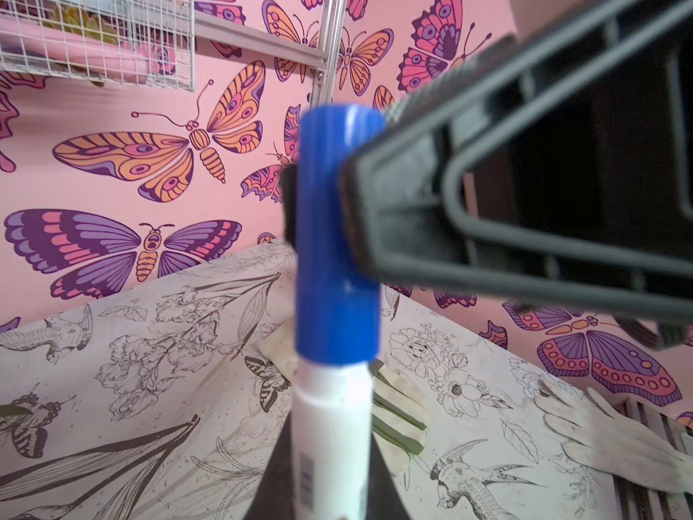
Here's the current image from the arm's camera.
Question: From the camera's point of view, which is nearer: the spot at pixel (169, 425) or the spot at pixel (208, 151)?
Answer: spot at pixel (169, 425)

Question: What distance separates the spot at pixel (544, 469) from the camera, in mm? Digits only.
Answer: 417

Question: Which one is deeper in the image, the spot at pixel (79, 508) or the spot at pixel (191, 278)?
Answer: spot at pixel (191, 278)

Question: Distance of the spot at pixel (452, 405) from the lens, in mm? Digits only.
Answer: 467

